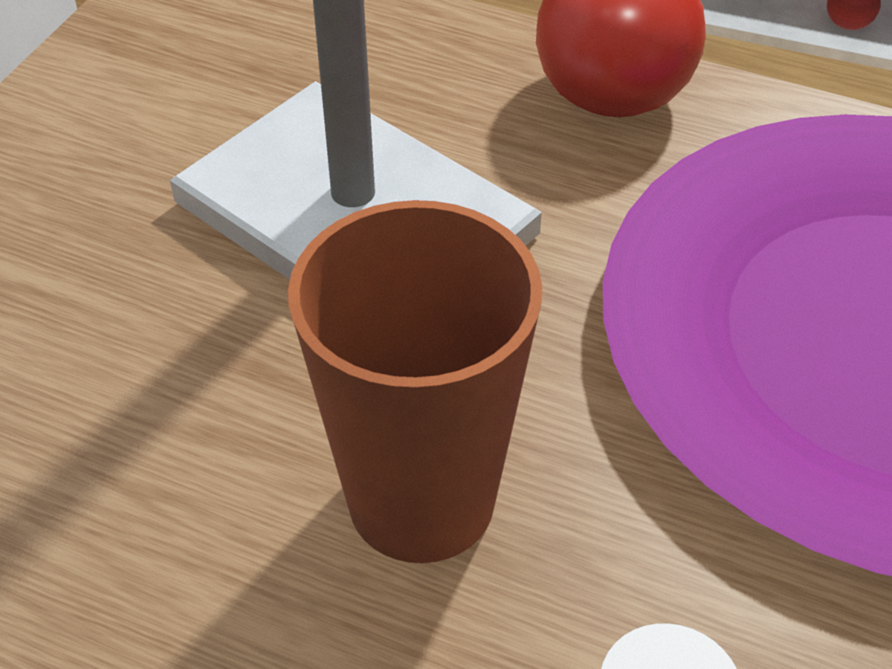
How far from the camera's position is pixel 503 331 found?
0.375 m

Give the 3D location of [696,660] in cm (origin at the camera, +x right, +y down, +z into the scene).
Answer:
(6.7, 8.7, 35.1)

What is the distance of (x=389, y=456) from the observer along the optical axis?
35.2 centimetres

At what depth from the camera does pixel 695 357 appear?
44.4 cm

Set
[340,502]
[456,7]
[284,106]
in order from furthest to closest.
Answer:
[456,7] > [284,106] > [340,502]

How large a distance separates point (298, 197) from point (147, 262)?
0.200 ft

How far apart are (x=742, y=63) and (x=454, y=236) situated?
1655mm

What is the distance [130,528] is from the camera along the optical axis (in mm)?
413

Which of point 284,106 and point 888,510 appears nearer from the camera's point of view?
point 888,510

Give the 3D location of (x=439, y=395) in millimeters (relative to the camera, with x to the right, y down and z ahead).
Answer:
(-2, 15, 327)

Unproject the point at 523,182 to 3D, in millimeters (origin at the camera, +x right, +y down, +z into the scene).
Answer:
(31, -60, 517)

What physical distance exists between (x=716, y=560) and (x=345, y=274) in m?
0.146

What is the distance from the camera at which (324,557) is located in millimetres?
406

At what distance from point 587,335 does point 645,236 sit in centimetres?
4.4

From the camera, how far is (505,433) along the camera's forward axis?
36.8cm

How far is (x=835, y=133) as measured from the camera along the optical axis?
514mm

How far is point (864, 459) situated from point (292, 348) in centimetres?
19.6

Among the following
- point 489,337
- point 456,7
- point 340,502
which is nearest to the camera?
point 489,337

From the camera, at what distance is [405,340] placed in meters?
0.398

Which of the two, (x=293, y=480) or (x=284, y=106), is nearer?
(x=293, y=480)

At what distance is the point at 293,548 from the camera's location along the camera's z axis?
1.338 ft

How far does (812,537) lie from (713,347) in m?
0.083
